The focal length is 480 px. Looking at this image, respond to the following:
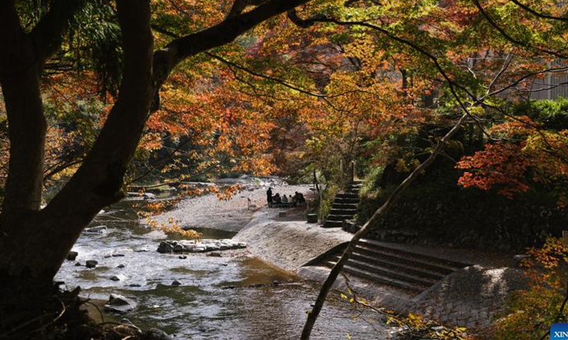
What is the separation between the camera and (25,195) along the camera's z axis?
375 cm

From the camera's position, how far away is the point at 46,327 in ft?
10.2

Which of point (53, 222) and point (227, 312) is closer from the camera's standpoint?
point (53, 222)

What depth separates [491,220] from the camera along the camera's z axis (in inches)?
532

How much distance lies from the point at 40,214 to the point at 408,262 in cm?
1132

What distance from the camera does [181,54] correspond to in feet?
12.9

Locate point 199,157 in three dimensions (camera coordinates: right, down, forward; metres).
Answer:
(-2.04, -0.31, 11.64)

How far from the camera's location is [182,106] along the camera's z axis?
981cm

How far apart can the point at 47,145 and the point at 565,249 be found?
48.1ft

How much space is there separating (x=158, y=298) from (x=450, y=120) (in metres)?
9.77

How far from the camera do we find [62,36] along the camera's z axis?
433cm

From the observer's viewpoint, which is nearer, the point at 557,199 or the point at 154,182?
the point at 557,199

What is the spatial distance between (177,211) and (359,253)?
1758 cm

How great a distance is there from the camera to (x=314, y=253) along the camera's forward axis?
51.8ft

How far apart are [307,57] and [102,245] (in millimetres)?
11217

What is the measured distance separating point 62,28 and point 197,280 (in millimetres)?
11176

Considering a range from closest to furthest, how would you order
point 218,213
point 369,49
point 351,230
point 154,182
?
point 369,49
point 351,230
point 218,213
point 154,182

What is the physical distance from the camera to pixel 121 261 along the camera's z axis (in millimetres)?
16755

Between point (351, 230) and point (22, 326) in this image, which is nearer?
point (22, 326)

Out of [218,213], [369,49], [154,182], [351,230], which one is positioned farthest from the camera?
[154,182]

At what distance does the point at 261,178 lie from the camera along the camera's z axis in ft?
159

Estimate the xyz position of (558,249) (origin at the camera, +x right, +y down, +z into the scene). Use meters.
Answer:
(3.74, 1.08, 6.59)

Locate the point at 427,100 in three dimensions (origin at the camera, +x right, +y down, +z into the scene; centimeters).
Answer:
(611, -296, 2064)
